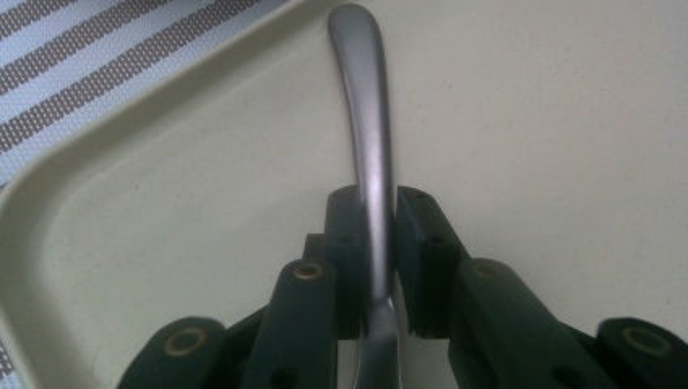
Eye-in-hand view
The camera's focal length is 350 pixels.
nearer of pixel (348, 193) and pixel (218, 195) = pixel (348, 193)
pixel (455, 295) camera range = 0.072 meters
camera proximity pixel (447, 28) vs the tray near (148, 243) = the tray near (148, 243)
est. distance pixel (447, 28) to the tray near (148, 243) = 0.132 meters
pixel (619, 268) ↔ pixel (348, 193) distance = 0.093 meters
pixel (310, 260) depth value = 0.073 meters
